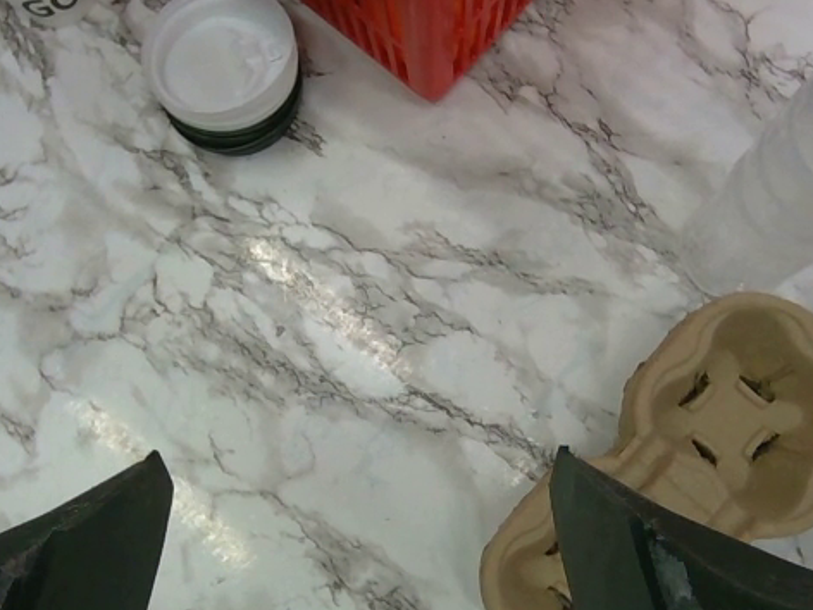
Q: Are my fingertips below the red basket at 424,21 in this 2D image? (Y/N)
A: Y
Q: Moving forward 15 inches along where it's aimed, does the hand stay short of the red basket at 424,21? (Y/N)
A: N
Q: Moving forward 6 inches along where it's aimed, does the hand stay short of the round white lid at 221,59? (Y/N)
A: Y
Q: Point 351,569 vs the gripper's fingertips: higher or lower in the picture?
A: lower
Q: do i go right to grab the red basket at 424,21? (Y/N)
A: Y
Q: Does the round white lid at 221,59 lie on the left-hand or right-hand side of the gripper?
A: left
